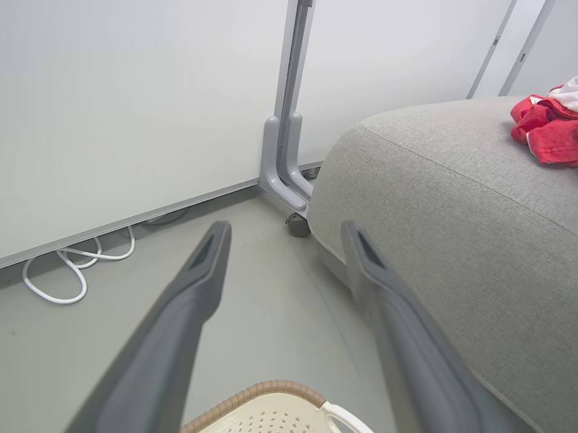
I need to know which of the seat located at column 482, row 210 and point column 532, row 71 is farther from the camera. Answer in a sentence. Between the seat located at column 482, row 210 and point column 532, row 71, the more distant from the lens is point column 532, row 71.
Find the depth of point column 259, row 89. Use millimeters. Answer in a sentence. Point column 259, row 89 is at a depth of 621 millimeters.
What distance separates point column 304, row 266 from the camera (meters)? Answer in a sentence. In this image, the depth of point column 304, row 266 is roughly 0.653 meters.
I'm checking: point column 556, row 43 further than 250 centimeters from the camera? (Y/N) N
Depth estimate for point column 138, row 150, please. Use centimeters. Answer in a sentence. The distance between the lens and point column 138, row 150 is 52.2 centimeters.
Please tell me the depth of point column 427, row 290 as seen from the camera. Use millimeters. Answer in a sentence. From where the picture was taken, point column 427, row 290 is about 392 millimeters away.
